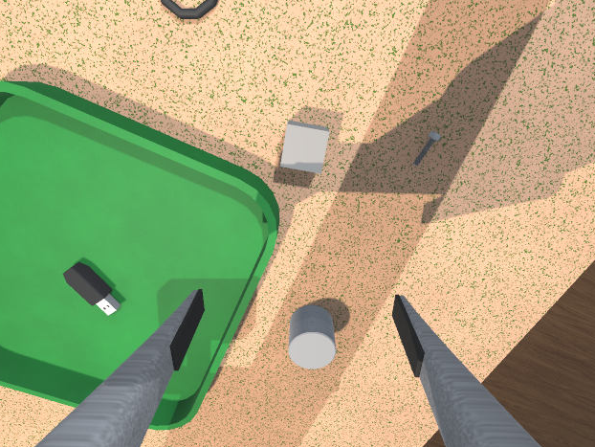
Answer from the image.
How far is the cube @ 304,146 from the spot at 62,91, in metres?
0.137 m

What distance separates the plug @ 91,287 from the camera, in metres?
0.215 m

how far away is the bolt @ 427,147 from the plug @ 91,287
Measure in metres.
0.229 m

